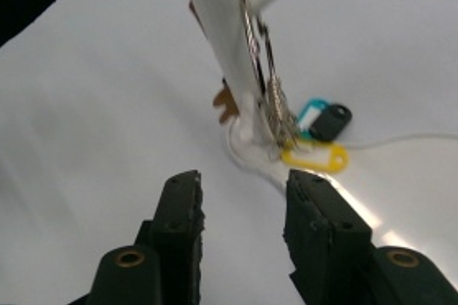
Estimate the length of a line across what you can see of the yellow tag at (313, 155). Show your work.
Real size ≈ 4.8 cm
Endpoints: (282, 151), (347, 160)
Apparent size = sqrt((347 - 282)^2 + (160 - 151)^2) = 66 px
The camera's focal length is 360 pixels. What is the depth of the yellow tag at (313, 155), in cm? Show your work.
Depth = focal length * real size / apparent size = 360 * 4.8 / 66 = 26.2 cm
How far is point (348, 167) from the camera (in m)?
0.258
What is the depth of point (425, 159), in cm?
24.5
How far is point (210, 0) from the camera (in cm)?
15.1
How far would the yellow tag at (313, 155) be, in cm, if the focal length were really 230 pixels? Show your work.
Depth = focal length * real size / apparent size = 230 * 4.8 / 66 = 16.7 cm
